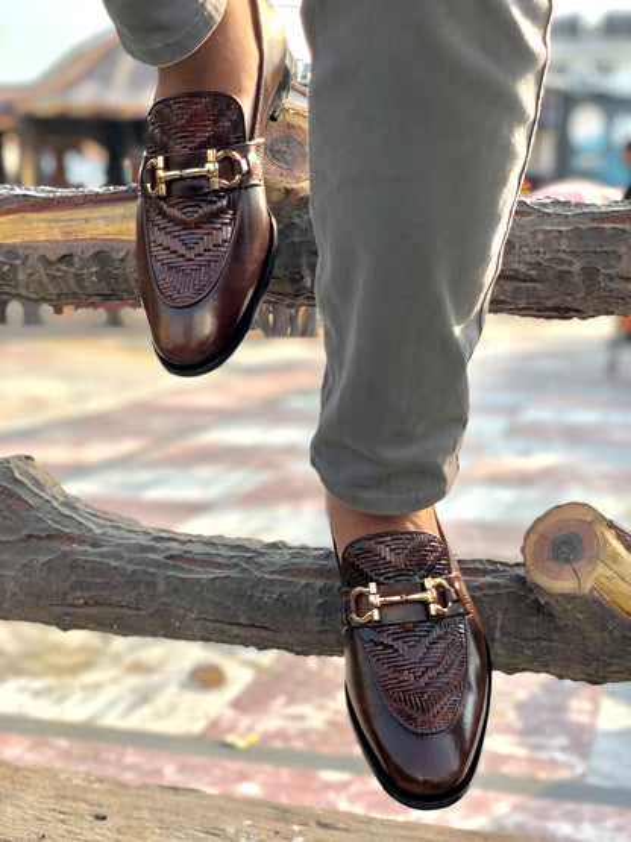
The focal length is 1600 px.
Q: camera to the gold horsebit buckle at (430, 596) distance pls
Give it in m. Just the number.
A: 1.091
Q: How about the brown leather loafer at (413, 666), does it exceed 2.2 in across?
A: Yes
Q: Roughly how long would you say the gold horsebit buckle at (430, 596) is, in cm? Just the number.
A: 7.3
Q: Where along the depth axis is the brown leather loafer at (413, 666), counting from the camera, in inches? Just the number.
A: 42.7
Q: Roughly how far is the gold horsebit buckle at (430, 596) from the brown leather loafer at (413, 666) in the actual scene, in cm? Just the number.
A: 4.8
